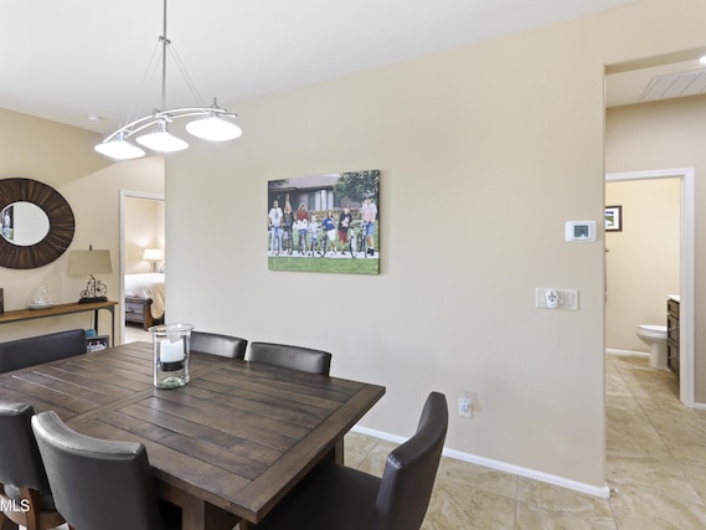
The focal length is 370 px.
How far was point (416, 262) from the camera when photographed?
2.58 m

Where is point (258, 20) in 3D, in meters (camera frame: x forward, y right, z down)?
(2.11, -0.55, -1.41)

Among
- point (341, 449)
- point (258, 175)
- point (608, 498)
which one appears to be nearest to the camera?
point (341, 449)

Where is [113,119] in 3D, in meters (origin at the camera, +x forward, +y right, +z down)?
(3.69, -2.46, -1.49)

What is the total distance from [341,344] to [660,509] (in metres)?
2.02

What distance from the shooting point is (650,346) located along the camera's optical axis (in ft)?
14.3

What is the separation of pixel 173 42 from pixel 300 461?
8.30ft

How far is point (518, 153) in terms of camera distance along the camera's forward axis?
7.55 feet

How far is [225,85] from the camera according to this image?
9.59ft

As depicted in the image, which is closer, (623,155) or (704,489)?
(704,489)

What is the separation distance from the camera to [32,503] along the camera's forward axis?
1305 mm

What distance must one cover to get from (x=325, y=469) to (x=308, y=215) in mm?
1869

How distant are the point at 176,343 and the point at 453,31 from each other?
2.34 metres

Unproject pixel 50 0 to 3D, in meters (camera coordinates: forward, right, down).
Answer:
(1.89, -1.60, -1.40)

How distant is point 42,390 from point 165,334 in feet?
1.83

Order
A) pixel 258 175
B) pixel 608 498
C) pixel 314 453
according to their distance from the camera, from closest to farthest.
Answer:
pixel 314 453 → pixel 608 498 → pixel 258 175

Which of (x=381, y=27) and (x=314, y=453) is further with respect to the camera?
(x=381, y=27)

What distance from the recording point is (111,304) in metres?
3.89

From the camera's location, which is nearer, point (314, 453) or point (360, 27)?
point (314, 453)

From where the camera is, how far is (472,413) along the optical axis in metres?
2.47

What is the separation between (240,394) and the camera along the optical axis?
1.62m

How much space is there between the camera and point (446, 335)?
251 cm

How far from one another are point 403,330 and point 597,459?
4.27ft
